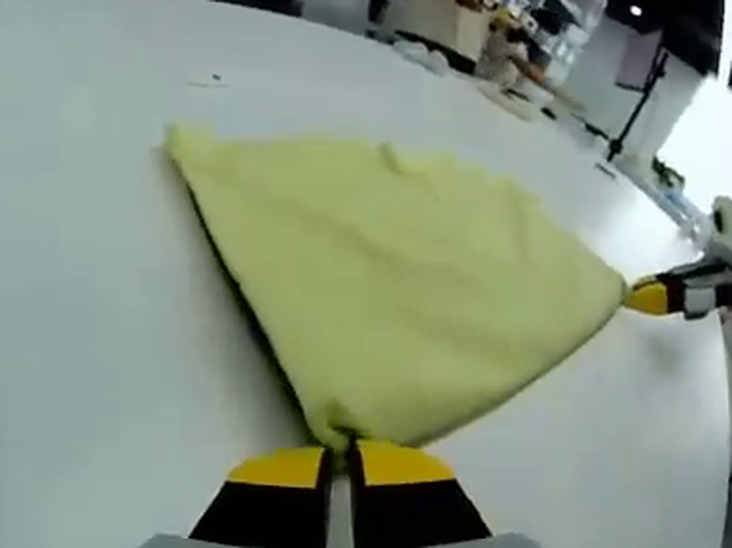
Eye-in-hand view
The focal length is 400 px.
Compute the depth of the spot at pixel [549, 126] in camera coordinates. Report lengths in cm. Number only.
128.4
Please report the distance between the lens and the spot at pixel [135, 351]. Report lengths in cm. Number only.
12.3
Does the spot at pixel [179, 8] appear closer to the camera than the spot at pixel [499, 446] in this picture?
nope
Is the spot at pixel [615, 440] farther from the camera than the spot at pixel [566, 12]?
nope
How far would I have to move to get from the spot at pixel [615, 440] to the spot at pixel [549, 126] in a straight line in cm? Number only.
136.3
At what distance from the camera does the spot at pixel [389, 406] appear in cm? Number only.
13.8
